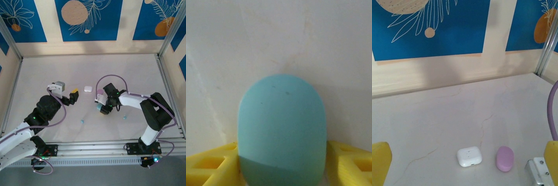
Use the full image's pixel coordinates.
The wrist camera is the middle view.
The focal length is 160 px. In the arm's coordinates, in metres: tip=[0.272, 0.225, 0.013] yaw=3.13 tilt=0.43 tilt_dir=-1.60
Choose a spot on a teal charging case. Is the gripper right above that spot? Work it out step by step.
Teal charging case: at (281, 131)
Going straight down, the gripper lands at: (288, 147)
Gap right in the picture ≈ -0.003 m
Gap up in the picture ≈ 0.016 m
Picture right, in the arm's axes = (cos(yaw), sin(yaw)) = (cos(3.13), sin(3.13)) = (-1.000, 0.012)
Picture up, in the arm's axes = (-sin(yaw), cos(yaw)) = (-0.012, -1.000)
Move = gap right · picture right + gap up · picture up = -0.003 · (-1.000, 0.012) + 0.016 · (-0.012, -1.000) = (0.003, -0.016) m
Goal = tip + move = (0.272, 0.225) + (0.003, -0.016) = (0.275, 0.209) m
Length of the move = √(0.003² + (-0.016)²) = 0.016 m
Lined up (within 0.02 m)? 0.016 < 0.02, so yes
